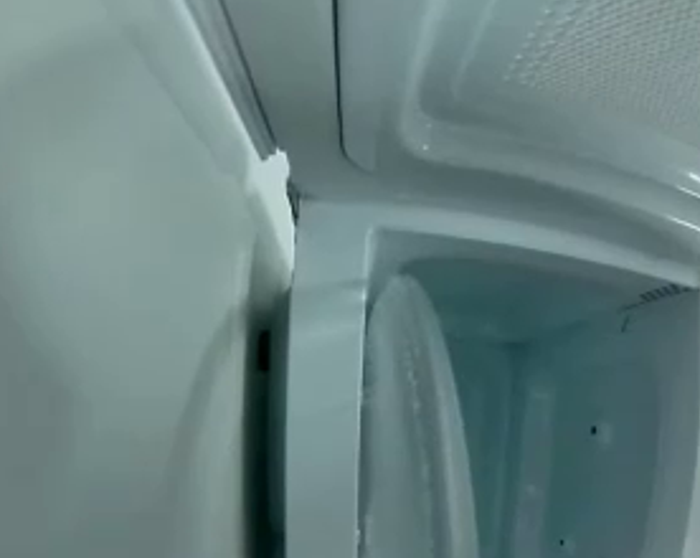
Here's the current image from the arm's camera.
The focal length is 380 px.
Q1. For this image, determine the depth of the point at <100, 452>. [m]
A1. about 0.07 meters

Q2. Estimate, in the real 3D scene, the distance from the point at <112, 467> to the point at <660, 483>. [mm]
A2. about 238 millimeters

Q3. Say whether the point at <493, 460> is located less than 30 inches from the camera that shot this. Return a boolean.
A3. true

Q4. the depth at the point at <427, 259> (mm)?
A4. about 186 millimeters

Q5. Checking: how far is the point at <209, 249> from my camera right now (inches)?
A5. about 5 inches

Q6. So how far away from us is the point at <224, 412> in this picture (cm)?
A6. about 13 centimeters

